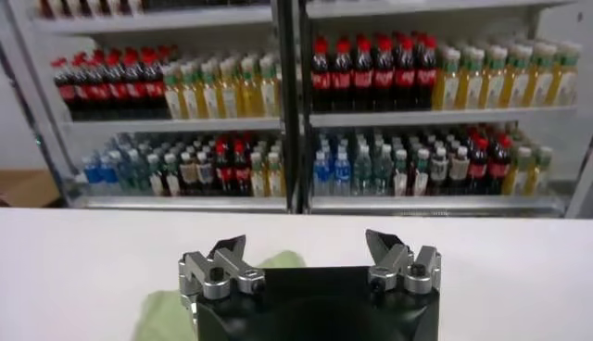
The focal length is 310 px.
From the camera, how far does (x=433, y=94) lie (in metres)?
1.081

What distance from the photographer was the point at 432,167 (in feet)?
3.724

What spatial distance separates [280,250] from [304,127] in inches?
29.18

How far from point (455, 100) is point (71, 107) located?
1.453 meters

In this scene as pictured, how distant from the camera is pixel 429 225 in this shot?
40.2 cm

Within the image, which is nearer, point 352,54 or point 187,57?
point 352,54

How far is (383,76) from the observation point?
1.045m

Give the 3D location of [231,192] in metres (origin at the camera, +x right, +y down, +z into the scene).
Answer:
(-0.286, 0.075, 1.280)

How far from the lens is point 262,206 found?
121.7 centimetres

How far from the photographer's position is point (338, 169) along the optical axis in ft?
3.853

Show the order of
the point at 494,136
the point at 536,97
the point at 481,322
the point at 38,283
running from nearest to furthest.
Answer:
1. the point at 481,322
2. the point at 38,283
3. the point at 536,97
4. the point at 494,136

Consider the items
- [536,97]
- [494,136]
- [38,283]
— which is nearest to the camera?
[38,283]

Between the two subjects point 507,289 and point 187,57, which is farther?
point 187,57

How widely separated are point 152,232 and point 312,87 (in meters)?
0.811

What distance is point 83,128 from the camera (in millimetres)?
1208

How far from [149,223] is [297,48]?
706 mm

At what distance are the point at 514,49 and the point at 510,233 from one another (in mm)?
895

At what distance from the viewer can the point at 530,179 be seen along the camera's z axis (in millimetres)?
1120

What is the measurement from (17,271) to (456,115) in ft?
3.769

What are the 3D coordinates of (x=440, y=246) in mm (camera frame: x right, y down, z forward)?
(168, 87, 366)

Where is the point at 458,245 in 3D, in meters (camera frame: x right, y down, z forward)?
(0.190, 0.085, 0.366)

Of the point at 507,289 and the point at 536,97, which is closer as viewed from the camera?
the point at 507,289

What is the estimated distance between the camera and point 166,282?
0.339 meters
